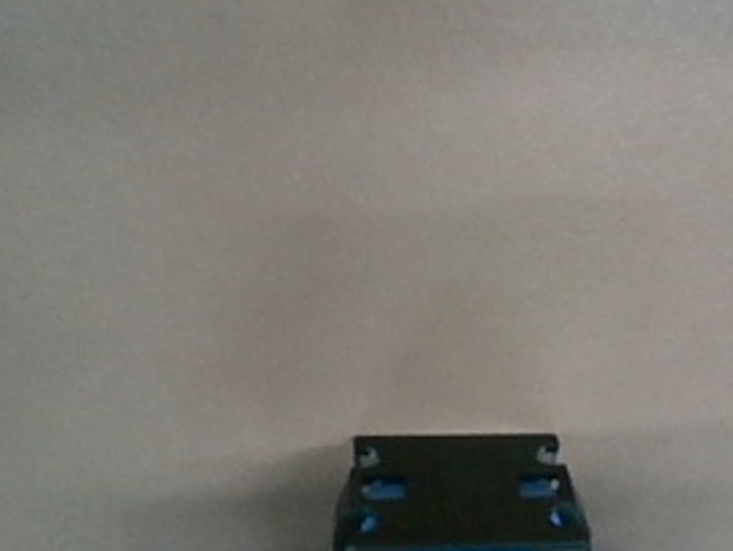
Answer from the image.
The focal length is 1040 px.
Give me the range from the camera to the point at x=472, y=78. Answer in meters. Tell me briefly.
The camera is separated from the point at x=472, y=78 by 0.138 m.
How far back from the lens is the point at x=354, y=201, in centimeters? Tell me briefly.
In camera coordinates, the point at x=354, y=201 has a depth of 14.6 cm.
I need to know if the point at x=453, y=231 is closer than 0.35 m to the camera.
Yes.
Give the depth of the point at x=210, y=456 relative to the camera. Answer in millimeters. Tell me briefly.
The point at x=210, y=456 is at a depth of 164 mm.
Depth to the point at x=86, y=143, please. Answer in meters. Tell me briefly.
The point at x=86, y=143 appears at a camera distance of 0.143 m.
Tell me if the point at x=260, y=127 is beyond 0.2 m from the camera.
No.
